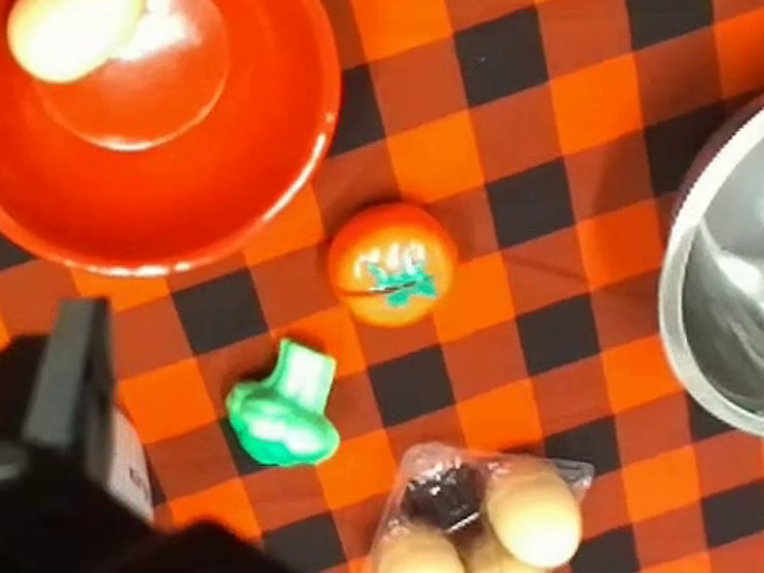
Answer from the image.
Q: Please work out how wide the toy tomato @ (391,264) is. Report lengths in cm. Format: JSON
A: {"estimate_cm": 5.9}
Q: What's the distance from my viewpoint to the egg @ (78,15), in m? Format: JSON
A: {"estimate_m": 0.491}
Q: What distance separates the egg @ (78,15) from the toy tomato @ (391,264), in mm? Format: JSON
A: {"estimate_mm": 185}
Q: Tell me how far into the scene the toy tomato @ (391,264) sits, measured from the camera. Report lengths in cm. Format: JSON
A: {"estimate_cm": 55.8}
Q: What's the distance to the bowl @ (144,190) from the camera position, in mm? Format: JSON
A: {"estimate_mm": 555}
